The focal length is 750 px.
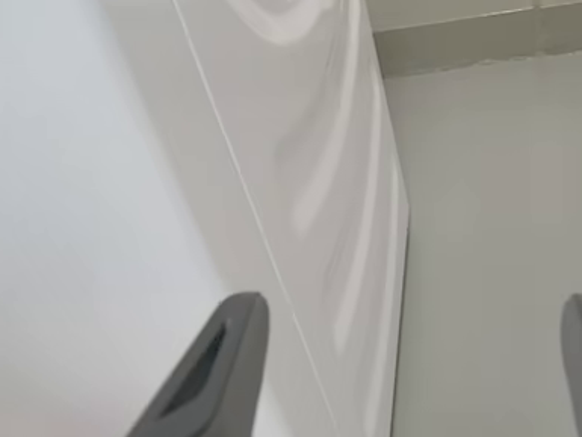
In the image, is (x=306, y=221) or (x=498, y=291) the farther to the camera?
(x=498, y=291)

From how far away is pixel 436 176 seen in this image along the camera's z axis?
2.638 feet

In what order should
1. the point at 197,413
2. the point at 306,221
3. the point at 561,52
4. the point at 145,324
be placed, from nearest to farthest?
the point at 197,413 < the point at 145,324 < the point at 306,221 < the point at 561,52

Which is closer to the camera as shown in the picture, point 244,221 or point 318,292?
point 244,221

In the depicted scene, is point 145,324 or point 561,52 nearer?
point 145,324

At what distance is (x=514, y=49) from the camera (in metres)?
0.93

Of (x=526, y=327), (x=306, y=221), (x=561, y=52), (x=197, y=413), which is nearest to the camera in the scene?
(x=197, y=413)

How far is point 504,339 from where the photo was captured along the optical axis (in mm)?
609

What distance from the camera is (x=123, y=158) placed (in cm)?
26.1

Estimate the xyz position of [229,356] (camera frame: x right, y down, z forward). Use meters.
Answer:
(-0.007, 0.016, 0.088)

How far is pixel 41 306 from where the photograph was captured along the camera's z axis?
12.58 inches

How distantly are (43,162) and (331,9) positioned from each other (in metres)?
0.29

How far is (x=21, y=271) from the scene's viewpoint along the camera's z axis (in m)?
0.31

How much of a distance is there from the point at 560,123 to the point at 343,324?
48.3cm

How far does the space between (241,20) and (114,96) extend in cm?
10.8

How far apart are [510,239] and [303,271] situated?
368mm

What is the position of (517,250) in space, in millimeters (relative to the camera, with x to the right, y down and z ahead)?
(216, 31, 684)

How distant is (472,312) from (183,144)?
43.3cm

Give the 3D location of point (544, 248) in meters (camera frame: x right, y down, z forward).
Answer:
(0.239, 0.029, 0.674)

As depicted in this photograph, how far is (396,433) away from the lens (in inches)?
22.58

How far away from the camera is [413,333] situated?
0.65 meters

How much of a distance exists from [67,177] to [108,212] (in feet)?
0.06

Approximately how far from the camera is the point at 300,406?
1.210ft
